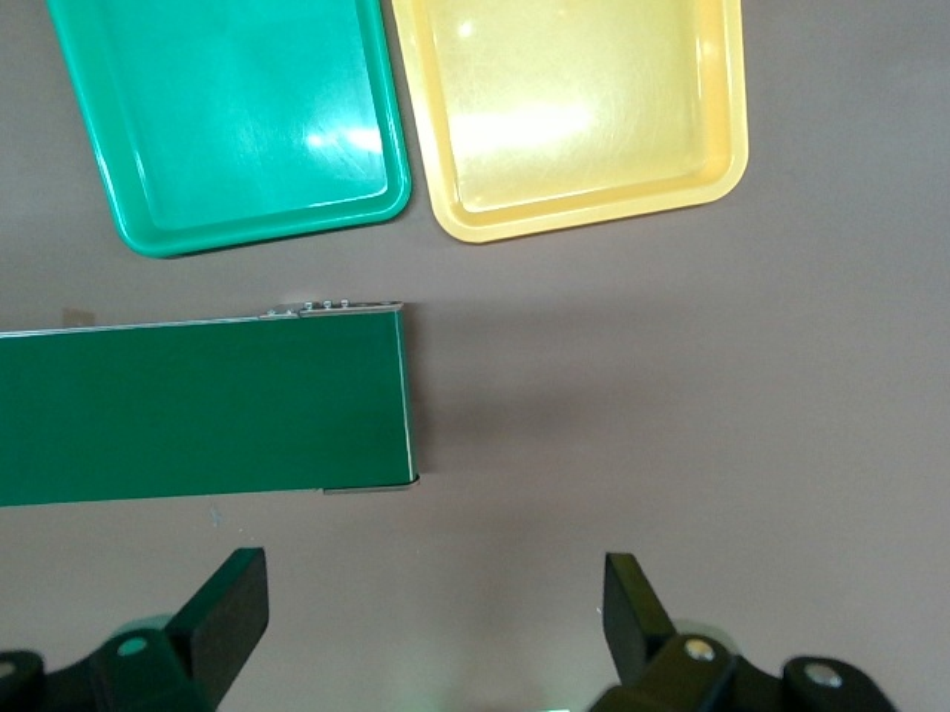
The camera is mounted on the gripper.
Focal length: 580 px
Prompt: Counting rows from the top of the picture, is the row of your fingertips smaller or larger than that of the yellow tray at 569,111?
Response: Larger

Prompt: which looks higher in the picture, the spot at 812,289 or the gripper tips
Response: The spot at 812,289

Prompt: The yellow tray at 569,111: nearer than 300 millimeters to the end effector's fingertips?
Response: Nope

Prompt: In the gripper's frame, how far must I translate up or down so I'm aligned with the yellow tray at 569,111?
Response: 230 millimeters up

